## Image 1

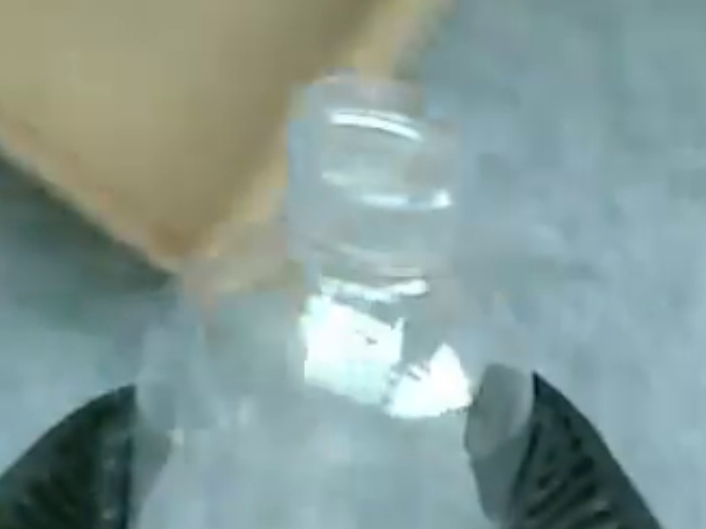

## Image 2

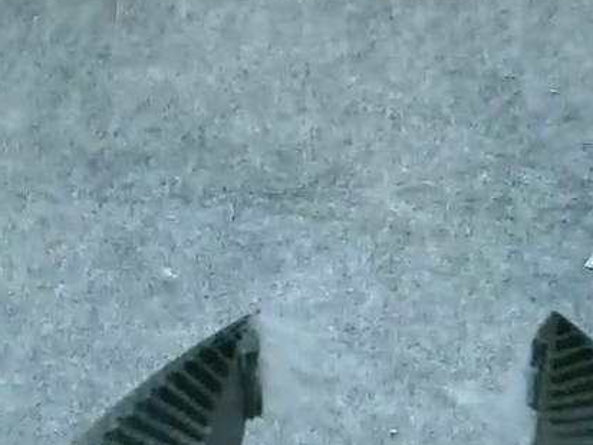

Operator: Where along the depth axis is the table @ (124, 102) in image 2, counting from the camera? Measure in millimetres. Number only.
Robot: 264
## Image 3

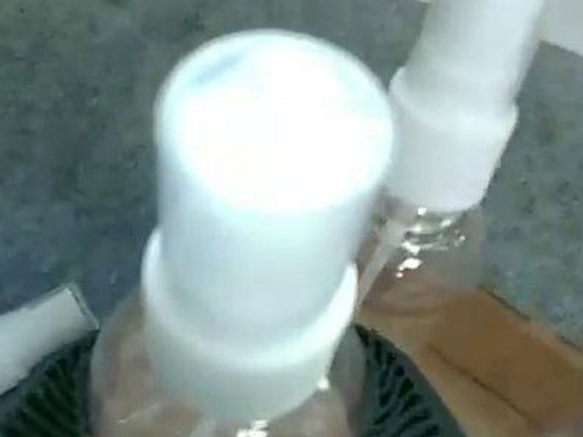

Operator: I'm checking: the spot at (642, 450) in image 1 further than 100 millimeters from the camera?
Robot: yep
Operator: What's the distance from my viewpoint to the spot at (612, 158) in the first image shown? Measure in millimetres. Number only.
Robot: 241
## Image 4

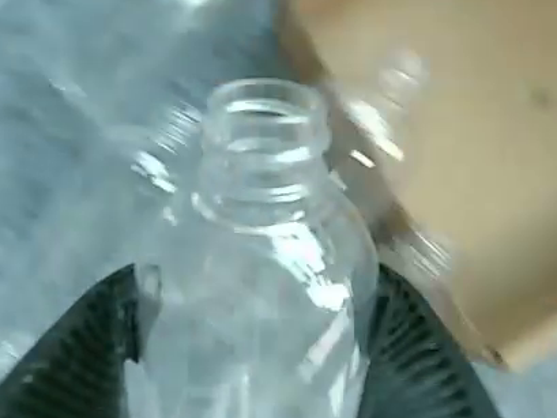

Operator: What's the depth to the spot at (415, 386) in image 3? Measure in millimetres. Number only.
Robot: 106
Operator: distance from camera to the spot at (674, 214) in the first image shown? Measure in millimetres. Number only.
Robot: 244
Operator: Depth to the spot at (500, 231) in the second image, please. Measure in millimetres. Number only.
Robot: 215
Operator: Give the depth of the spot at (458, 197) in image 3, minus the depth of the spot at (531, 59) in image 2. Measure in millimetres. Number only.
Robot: -107
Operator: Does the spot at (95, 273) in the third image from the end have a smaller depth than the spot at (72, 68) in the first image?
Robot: nope
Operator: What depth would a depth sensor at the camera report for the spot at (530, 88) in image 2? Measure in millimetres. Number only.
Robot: 220
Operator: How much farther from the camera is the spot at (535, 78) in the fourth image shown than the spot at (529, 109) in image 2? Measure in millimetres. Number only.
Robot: 54
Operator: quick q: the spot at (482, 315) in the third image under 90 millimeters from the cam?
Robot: nope
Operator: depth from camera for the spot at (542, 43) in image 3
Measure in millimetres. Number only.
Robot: 285
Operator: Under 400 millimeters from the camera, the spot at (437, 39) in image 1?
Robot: yep
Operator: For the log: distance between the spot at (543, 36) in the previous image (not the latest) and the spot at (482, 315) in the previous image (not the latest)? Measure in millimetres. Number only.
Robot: 150
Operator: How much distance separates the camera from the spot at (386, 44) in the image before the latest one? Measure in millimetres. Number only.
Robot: 279
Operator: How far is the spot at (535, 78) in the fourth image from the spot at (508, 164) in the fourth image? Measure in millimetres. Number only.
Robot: 43
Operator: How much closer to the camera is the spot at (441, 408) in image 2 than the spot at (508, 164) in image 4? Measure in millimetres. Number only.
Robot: 56
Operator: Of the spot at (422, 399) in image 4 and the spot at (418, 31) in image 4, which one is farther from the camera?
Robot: spot at (418, 31) in image 4
